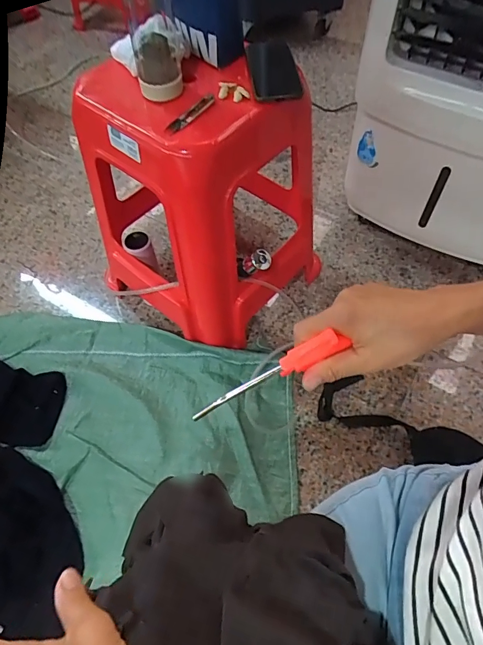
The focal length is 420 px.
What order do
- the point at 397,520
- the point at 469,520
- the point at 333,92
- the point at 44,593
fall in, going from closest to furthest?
the point at 469,520 < the point at 397,520 < the point at 44,593 < the point at 333,92

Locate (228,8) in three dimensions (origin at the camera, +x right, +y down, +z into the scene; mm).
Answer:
(-19, -459, 616)

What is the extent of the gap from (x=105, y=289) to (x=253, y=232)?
426 mm

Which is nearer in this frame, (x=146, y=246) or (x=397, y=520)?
(x=397, y=520)

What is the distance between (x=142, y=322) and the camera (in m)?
1.026

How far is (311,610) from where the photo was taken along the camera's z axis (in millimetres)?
344

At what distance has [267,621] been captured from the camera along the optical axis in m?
0.319

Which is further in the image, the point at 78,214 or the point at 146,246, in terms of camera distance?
the point at 78,214

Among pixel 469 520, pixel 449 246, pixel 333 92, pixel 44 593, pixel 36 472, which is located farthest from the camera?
pixel 333 92

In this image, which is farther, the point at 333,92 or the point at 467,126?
the point at 333,92

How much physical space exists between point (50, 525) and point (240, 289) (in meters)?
0.557

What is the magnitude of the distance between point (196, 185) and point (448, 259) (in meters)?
0.739

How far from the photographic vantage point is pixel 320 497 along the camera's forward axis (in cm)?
80.5

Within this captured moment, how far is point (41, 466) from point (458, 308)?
82.2 centimetres

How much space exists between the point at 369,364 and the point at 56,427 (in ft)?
2.519

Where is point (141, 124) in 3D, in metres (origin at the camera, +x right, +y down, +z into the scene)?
(-0.160, -0.318, 0.673)

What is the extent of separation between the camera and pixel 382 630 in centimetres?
40.2

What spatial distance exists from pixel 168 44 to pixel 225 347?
1.838 ft

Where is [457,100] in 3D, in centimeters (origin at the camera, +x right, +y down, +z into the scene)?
(38.5, -39.6, 75.0)

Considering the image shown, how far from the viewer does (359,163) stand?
37.80 inches

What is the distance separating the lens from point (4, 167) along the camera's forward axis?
4.368 feet

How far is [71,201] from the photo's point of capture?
123.6 cm

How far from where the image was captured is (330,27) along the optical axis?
165.6cm
